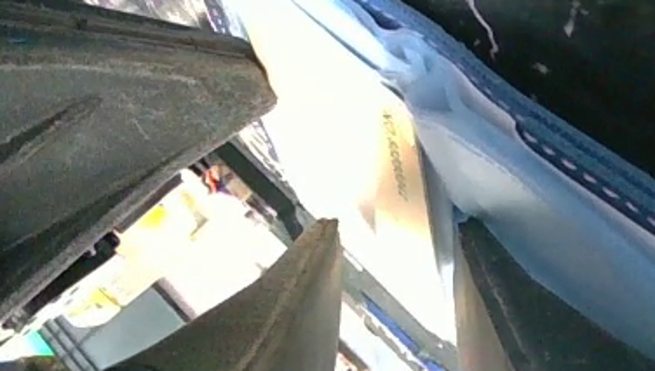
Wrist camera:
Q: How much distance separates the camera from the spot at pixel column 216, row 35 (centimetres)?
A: 15.9 cm
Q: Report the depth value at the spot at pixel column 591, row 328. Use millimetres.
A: 87 mm
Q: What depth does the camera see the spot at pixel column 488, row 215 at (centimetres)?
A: 12.0 cm
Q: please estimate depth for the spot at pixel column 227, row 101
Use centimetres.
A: 15.7 cm
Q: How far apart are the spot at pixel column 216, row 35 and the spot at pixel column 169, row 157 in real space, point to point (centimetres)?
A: 2.7 cm
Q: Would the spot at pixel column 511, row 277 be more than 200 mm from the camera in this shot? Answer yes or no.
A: no
